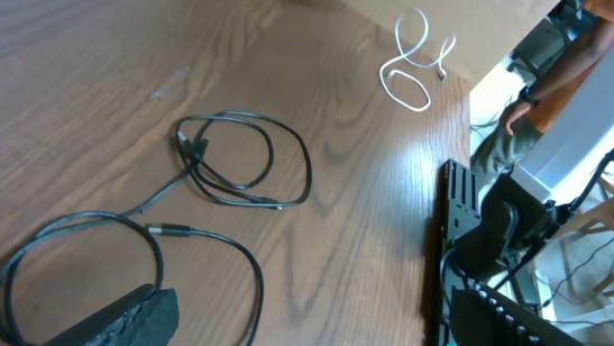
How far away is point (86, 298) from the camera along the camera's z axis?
1.033 ft

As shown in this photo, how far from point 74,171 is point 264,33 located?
40.2 centimetres

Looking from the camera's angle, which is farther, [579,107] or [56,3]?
[56,3]

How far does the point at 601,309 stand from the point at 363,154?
82.01 inches

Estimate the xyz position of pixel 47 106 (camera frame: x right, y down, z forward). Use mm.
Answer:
(-283, -73, 404)

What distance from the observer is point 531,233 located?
39.5 centimetres

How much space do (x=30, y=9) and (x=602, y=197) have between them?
237.8 centimetres

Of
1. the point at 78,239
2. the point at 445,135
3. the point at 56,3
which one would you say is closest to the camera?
the point at 78,239

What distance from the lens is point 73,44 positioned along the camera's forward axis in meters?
0.466

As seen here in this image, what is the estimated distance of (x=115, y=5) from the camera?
0.538 metres

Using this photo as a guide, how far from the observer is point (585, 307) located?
1858mm

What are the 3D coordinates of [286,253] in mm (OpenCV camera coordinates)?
(-23, 92, 417)

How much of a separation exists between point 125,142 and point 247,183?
0.145 meters

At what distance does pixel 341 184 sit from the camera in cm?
51.3

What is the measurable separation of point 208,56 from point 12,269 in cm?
36.9

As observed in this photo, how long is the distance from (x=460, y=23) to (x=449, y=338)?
676 millimetres

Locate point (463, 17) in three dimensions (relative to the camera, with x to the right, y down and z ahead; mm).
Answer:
(343, -342, 791)

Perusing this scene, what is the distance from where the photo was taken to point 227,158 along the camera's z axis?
18.10 inches

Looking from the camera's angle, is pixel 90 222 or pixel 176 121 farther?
pixel 176 121

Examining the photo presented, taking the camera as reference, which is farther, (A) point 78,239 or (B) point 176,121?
(B) point 176,121

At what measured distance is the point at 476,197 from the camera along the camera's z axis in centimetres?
58.8

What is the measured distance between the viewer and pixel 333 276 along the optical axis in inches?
16.72

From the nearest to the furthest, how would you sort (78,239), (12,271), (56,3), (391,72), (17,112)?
1. (12,271)
2. (78,239)
3. (17,112)
4. (56,3)
5. (391,72)
